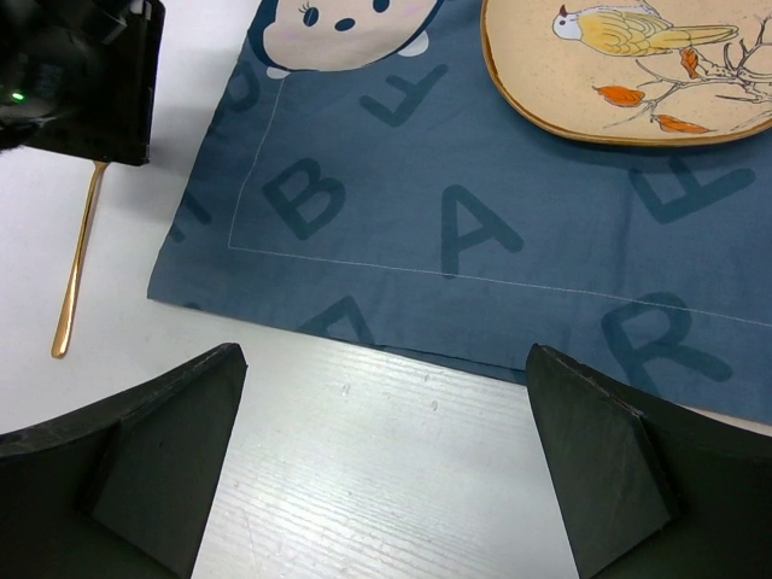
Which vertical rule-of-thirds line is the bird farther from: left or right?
left

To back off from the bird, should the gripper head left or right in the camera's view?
left

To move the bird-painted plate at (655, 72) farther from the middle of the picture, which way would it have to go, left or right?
right

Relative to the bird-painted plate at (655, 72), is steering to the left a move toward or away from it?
away from

